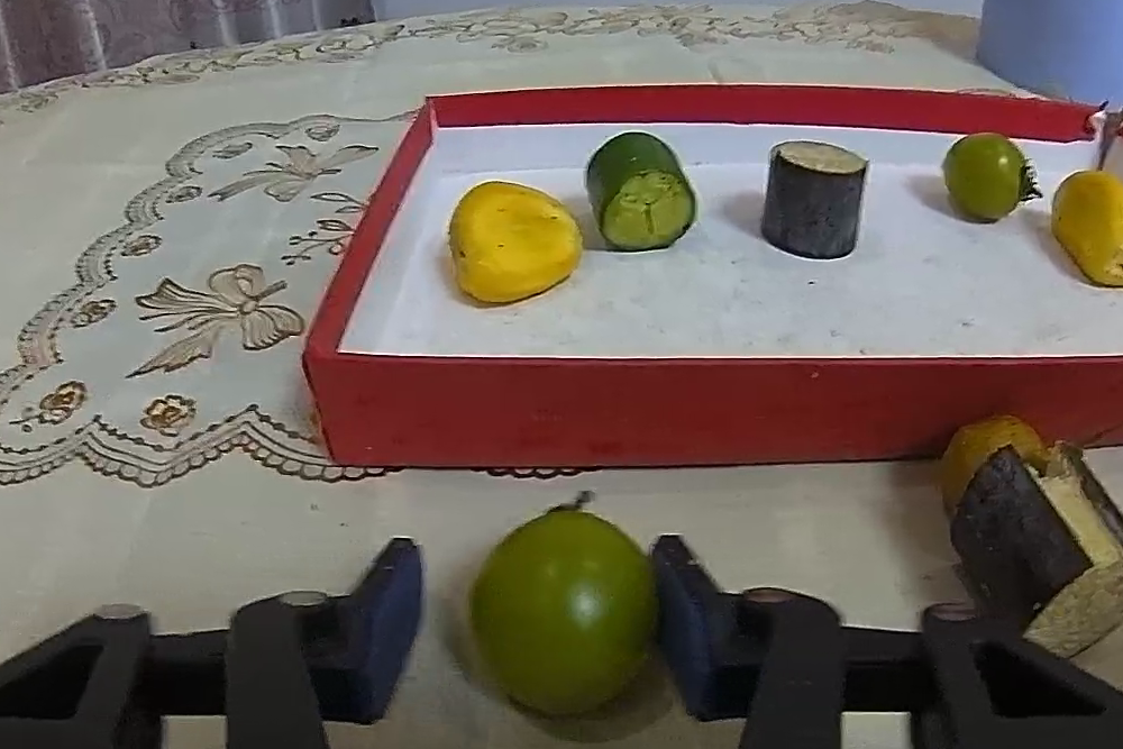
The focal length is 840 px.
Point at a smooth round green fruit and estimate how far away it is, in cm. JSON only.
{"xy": [566, 613], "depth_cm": 12.6}
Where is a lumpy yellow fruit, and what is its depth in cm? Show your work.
Location: (512, 243)
Endpoints: (447, 243), (583, 243)
Size in the image = 583 - 447 = 136 px
True size ~ 4.3 cm
Distance from the camera = focal length * true size / size in the image = 840 * 4.3 / 136 = 26.6 cm
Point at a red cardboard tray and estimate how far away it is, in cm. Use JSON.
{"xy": [768, 403], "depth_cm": 18.0}
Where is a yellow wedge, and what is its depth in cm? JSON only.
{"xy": [1102, 229], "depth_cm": 24.6}
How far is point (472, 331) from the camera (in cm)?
24.7
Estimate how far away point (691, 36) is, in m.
0.531
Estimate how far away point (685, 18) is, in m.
0.568
